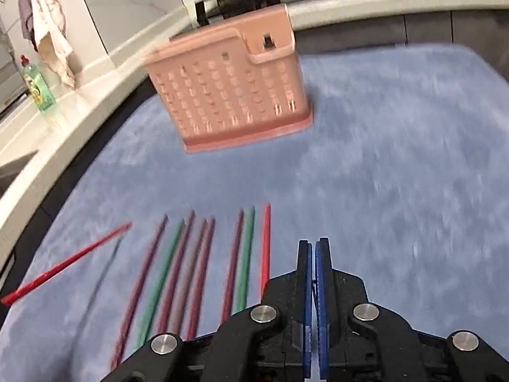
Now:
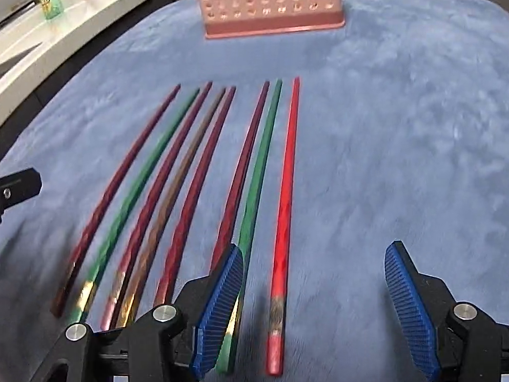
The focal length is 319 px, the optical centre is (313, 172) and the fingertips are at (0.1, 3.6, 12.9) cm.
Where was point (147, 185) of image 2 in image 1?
[155, 324]
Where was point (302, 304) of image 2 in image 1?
out of view
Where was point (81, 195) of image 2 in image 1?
[101, 328]
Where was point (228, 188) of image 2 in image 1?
[219, 324]
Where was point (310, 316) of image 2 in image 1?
out of view
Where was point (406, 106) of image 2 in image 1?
[369, 226]
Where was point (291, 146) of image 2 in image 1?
[266, 283]
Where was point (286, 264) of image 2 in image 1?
out of view
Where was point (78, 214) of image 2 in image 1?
[102, 346]
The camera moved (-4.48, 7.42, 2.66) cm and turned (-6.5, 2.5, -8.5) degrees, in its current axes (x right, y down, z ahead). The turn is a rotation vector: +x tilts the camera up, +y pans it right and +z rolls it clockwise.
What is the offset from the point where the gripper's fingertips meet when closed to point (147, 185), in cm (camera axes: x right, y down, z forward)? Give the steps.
Same point in image 1: (155, 324)
Lens distortion: too large to triangulate
Depth ~ 21.3 cm
Right of the camera ~ -12.3 cm
Down from the camera ~ 1.0 cm
Offset = (right, down, depth) - fingertips = (-12.3, 1.0, 21.3) - (0.1, 3.6, 12.9) = (-12.4, -2.6, 8.4) cm
Would closing now pinch that exact spot? no
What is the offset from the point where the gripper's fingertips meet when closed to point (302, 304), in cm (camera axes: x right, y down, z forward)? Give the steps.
Same point in image 1: out of view, so can't triangulate
Depth ~ 15.0 cm
Right of the camera ~ -0.6 cm
Down from the camera ~ 6.6 cm
Offset = (right, down, depth) - fingertips = (-0.6, 6.6, 15.0) - (0.1, 3.6, 12.9) = (-0.7, 3.0, 2.1) cm
Would closing now pinch that exact spot? no
